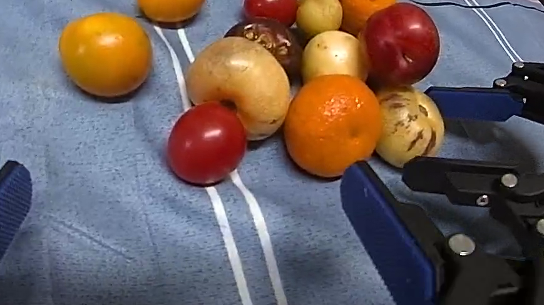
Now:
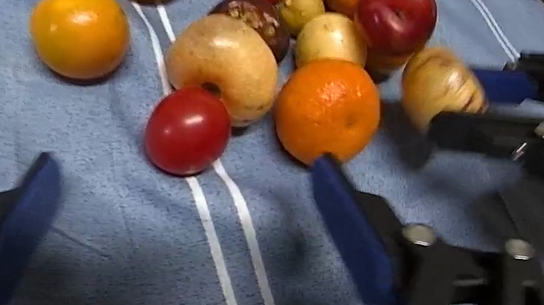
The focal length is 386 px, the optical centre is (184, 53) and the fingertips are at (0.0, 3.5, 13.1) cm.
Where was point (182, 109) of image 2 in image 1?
[201, 124]
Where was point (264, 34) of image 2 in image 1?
[277, 54]
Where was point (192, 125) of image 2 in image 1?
[210, 139]
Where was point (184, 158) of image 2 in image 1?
[203, 169]
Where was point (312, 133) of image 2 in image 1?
[319, 145]
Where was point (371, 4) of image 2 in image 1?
[377, 32]
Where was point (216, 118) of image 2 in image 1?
[233, 132]
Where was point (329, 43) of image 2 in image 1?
[331, 60]
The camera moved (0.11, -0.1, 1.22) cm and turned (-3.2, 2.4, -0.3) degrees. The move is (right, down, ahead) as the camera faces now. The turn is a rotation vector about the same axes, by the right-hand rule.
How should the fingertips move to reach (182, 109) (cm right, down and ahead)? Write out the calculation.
Match in image 1: (201, 124)
Lens distortion: small
Corrected for the turn = (201, 124) rotated by (3.2, -2.4, 0.3) degrees = (184, 102)
Parallax in y = 102 - 109 = -7 px, too small to triangulate
Depth by eye ≈ 12.8 cm
Right of the camera = (x - centre x) * depth / focal length = (182 - 184) * 12.8 / 386 = -0.1 cm
Down from the camera = (y - centre y) * depth / focal length = (109 - 53) * 12.8 / 386 = 1.9 cm
Offset = (right, down, depth) - fingertips = (-0.1, 1.9, 12.8) - (0.0, 3.5, 13.1) = (-0.1, -1.6, -0.3) cm
Between the fingers? maybe
